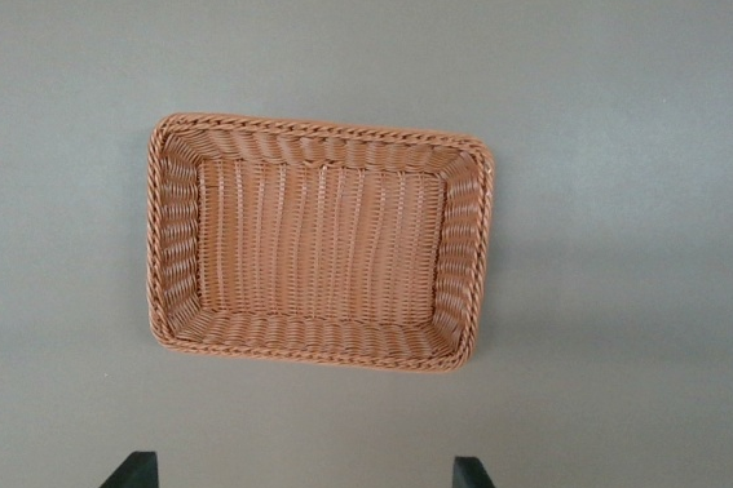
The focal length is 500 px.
In end-effector coordinates, the vertical delta from the gripper's pointing axis to the brown basket at (322,134) is 7.5 inches up.
Looking down the gripper's axis, the fingertips are behind the brown basket at (322,134) by 13.6 inches.
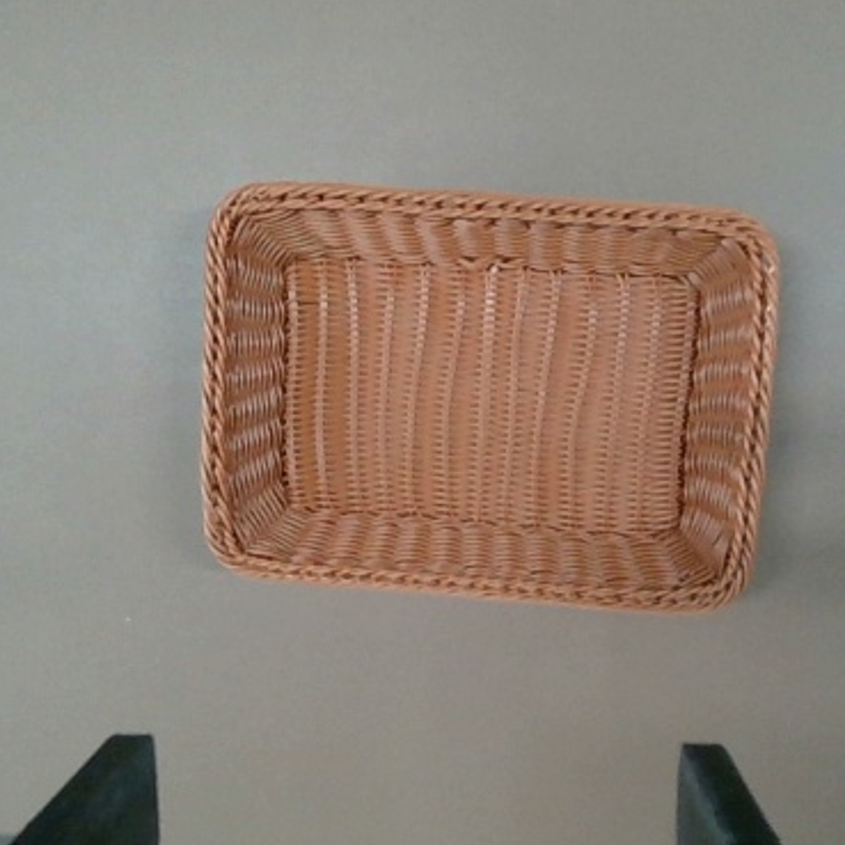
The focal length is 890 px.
In end-effector coordinates, the vertical delta from the gripper's pointing axis to the brown basket at (220,399) is 2.5 inches up.
Looking down the gripper's axis, the fingertips are behind the brown basket at (220,399) by 15.7 inches.
